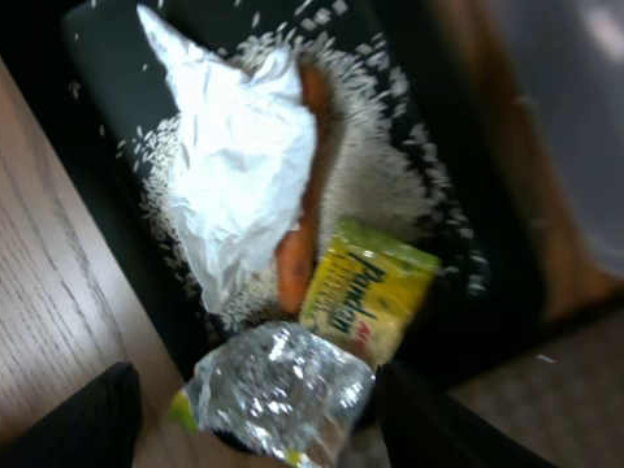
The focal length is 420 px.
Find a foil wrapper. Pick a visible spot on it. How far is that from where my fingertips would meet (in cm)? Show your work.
Where the fingertips would meet: pixel (249, 384), depth ≈ 9.5 cm
Foil wrapper: pixel (278, 389), depth ≈ 21.5 cm
Forward = object depth - fingertip depth = 21.5 - 9.5 = 12.0 cm
Right of the fingertips ≈ 1.4 cm
Down from the fingertips ≈ 4.5 cm
Total distance = √(forward² + right² + down²) = √(12.0² + 1.4² + 4.5²) = 12.9 cm
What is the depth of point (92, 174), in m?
0.23
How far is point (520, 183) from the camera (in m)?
0.24
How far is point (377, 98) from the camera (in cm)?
23.1
